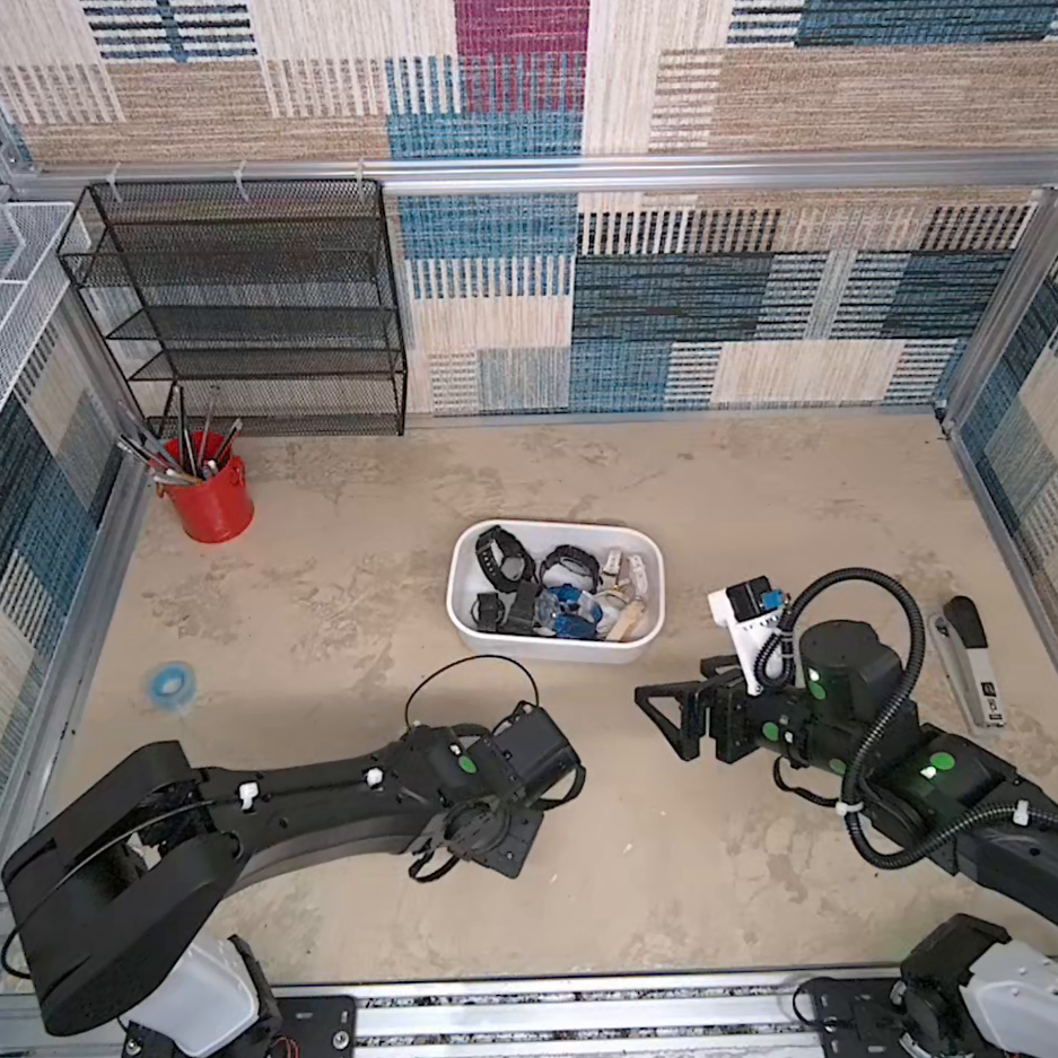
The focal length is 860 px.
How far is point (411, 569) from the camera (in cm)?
107.3
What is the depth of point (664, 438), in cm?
122.6
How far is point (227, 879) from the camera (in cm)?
44.0
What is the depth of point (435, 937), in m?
0.811
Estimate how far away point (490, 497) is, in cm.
114.8
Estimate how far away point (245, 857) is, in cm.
46.6
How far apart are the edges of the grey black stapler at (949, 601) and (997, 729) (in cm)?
14.4
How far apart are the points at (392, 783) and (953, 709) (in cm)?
68.3
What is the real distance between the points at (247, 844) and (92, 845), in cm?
8.2
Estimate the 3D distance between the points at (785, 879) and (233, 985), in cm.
52.2
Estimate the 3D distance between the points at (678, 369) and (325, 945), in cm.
84.4
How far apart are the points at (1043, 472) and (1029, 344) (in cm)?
16.6
